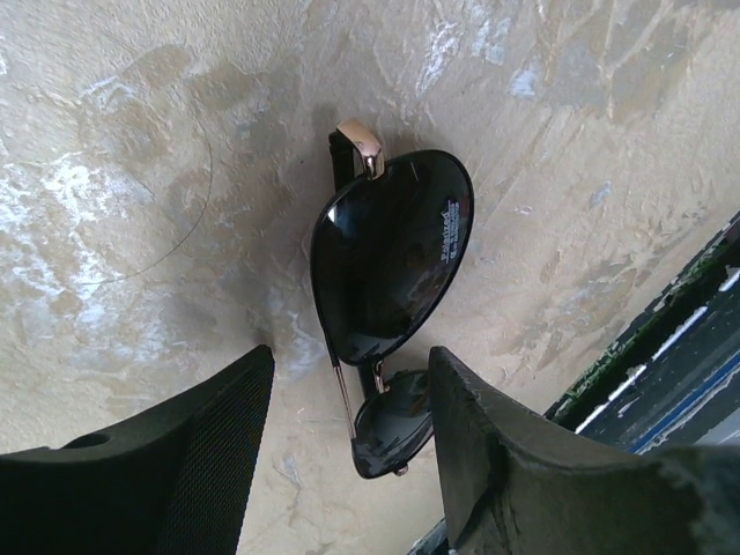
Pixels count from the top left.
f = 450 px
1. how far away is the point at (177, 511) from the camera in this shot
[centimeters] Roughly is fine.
7 centimetres
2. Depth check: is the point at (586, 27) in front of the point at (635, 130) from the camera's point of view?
yes
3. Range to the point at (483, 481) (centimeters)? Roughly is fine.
8 centimetres
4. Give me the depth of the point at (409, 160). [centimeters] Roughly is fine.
11 centimetres
